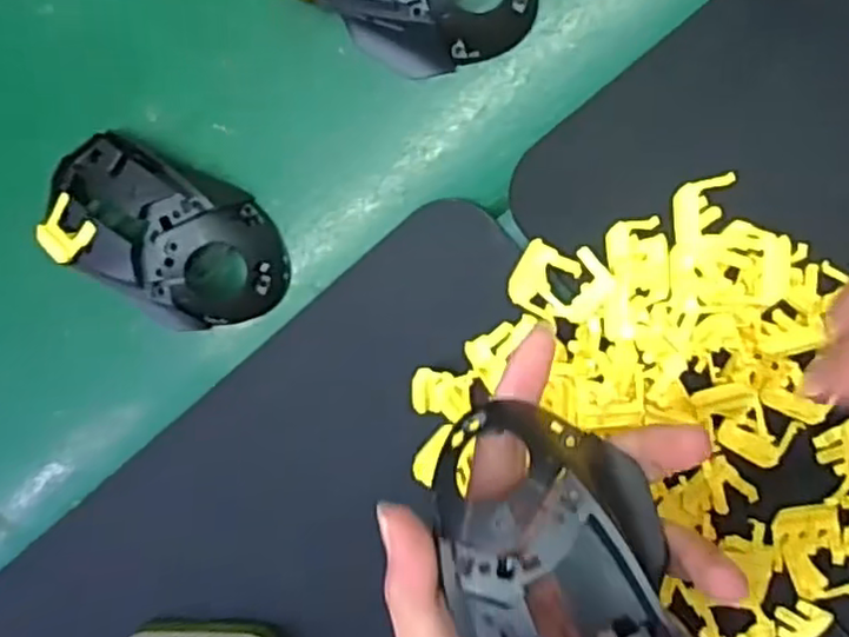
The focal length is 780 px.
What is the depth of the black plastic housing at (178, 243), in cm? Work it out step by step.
Edges: (52, 176), (283, 297)
Real size ~ 12.0 cm
Size in pixels = sqrt((283 - 52)**2 + (297 - 176)**2) = 261 px
Depth = focal length * real size / size in pixels = 780 * 12.0 / 261 = 35.9 cm
